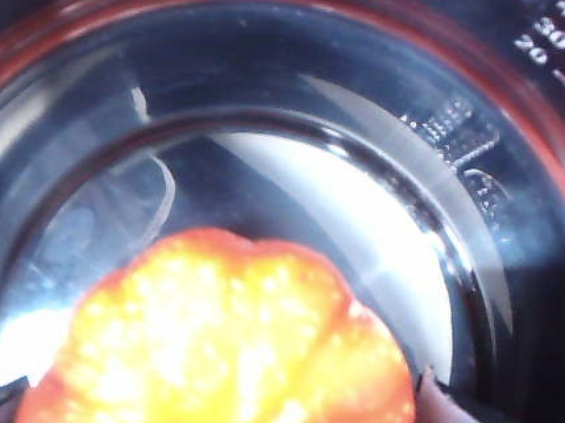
In the plane at right angles to the fingers, the tool must move to align with the shiny pot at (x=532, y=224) by 78 millimeters to the right and 30 millimeters up.
Lining up the fingers on the orange pumpkin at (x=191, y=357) means moving them 6 millimeters to the left and 25 millimeters up.
Judging by eye, the shiny pot is 151 millimeters from the camera.
